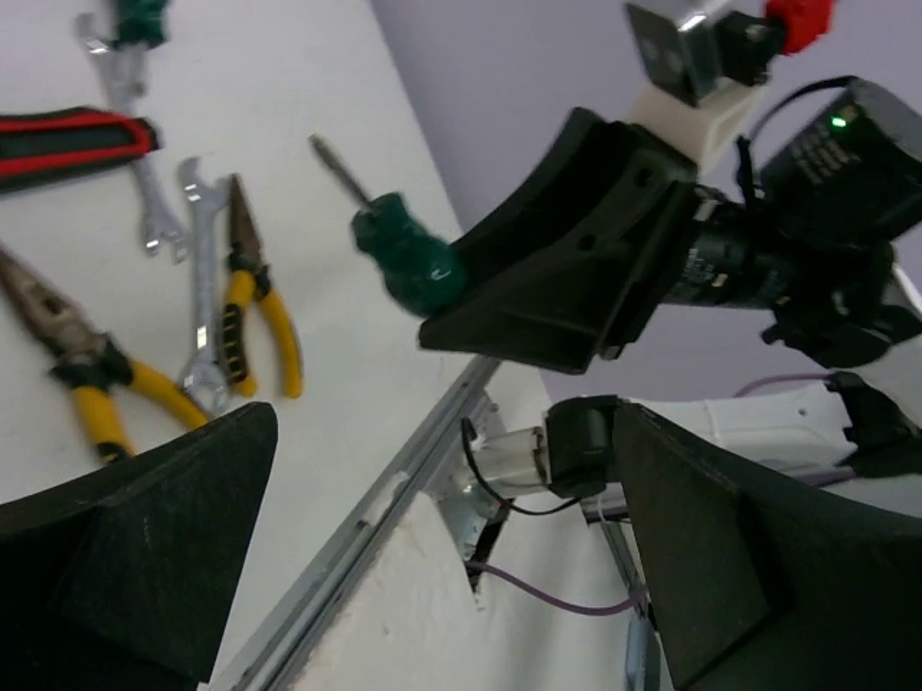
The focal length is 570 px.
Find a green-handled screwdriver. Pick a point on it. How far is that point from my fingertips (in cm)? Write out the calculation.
Where the fingertips would meet: pixel (442, 415), depth: about 14.9 cm
Green-handled screwdriver: pixel (421, 267), depth: about 21.7 cm
Forward = object depth - fingertip depth = 21.7 - 14.9 = 6.8 cm
Right of the fingertips: about -1.1 cm
Down from the fingertips: about -5.0 cm
Total distance = sqrt(forward^2 + right^2 + down^2) = sqrt(6.8^2 + (-1.1)^2 + (-5.0)^2) = 8.5 cm
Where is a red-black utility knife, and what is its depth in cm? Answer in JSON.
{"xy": [46, 147], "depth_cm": 26.5}
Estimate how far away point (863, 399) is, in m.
0.474
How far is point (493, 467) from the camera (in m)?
0.556
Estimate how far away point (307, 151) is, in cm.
48.7
